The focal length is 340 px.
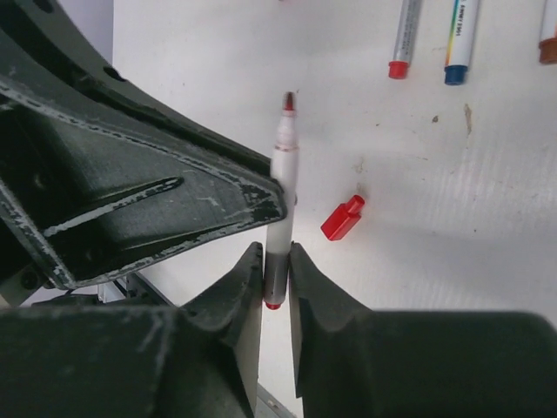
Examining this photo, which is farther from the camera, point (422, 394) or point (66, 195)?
point (66, 195)

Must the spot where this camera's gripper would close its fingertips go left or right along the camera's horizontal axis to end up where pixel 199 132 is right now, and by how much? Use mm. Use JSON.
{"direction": "left", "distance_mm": 27}

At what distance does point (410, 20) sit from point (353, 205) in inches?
4.15

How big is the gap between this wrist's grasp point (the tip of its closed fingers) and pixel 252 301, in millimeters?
50

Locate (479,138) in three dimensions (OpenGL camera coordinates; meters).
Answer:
(0.097, 0.036, -0.163)

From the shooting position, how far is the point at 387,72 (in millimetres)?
198

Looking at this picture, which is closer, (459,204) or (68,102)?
(68,102)

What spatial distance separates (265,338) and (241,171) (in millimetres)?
225

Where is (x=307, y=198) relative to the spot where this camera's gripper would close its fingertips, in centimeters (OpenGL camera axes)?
(2.2, 2.7, -10.2)

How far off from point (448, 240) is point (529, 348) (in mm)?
157

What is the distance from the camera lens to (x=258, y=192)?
0.107 metres

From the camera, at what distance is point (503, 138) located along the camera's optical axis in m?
0.156

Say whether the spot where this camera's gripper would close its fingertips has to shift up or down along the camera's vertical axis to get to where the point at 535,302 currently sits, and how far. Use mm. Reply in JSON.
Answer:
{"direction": "down", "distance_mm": 23}

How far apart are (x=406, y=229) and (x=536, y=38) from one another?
0.345ft

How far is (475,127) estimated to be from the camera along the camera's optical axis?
0.164 meters

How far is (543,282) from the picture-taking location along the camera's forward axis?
5.75 inches

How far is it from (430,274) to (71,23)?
202mm

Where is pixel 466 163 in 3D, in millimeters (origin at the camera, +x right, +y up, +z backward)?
(93, 24, -168)

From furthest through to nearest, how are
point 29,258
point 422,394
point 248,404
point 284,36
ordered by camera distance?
1. point 284,36
2. point 29,258
3. point 248,404
4. point 422,394

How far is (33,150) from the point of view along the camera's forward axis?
0.108 m

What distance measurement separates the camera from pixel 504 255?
0.157 metres

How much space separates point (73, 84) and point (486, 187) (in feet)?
0.593

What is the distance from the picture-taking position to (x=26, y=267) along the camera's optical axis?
0.113m

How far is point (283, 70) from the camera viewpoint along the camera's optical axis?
26.6 cm

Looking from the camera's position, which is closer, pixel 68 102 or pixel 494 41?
pixel 68 102

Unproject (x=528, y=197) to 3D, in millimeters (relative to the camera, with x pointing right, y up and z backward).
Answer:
(111, 6, -149)

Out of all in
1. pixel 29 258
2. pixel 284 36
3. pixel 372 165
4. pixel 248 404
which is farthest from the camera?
pixel 284 36
